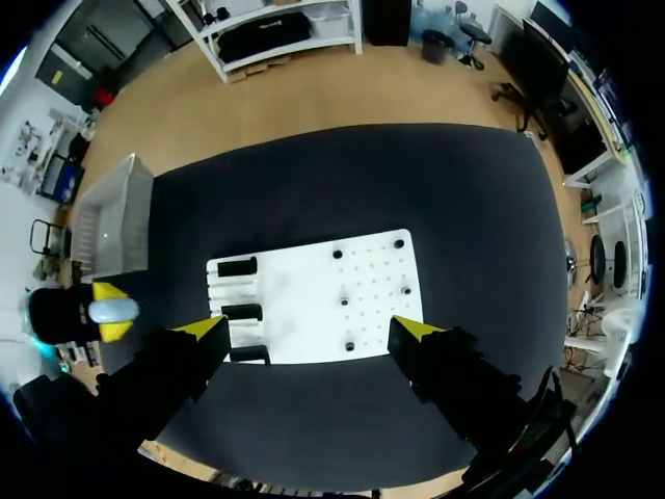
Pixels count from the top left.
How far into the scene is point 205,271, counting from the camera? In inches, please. 12.3 in.
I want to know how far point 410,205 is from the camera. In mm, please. It's 287 mm away.
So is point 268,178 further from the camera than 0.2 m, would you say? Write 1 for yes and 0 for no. 1
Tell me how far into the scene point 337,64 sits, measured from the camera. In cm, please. The depth is 126.9 cm.
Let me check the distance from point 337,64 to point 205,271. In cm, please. Around 172.7 cm.
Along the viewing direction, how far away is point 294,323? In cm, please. Maybe 27.6 cm.
